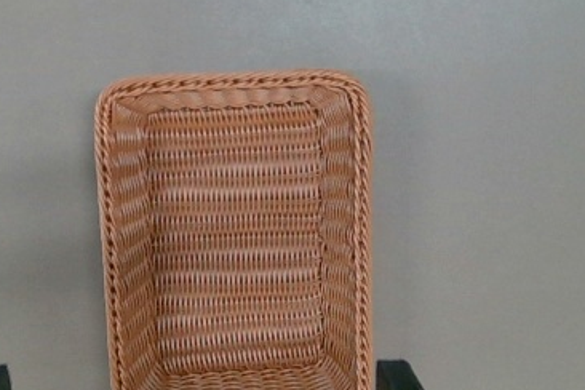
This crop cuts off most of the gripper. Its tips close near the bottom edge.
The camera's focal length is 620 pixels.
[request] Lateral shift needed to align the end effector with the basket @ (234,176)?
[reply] right: 13 millimeters
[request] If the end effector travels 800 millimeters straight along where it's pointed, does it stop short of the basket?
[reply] no
